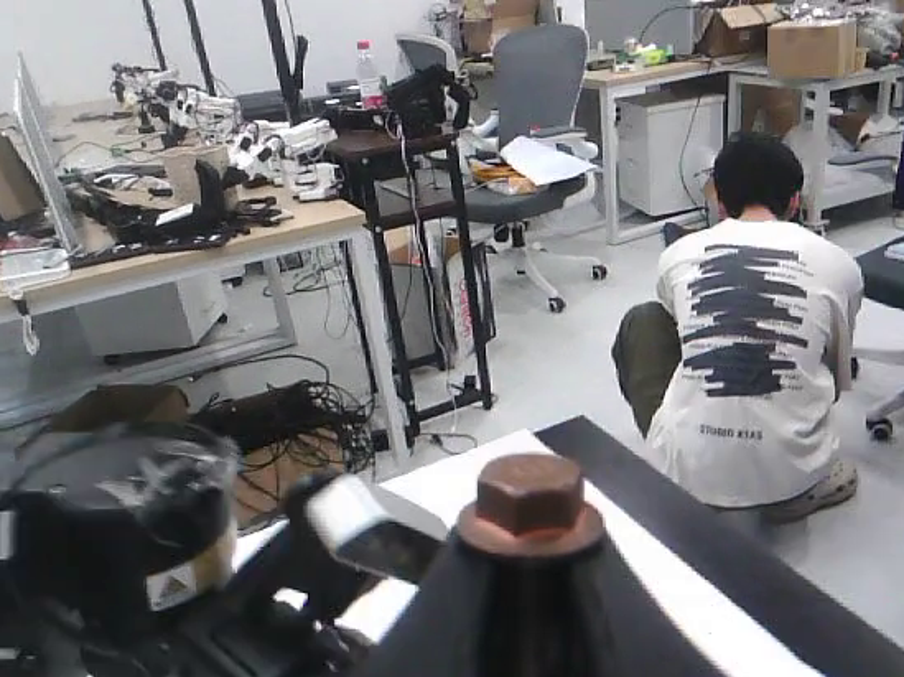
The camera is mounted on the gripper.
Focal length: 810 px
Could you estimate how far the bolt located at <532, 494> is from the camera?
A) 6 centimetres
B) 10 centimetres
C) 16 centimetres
B)
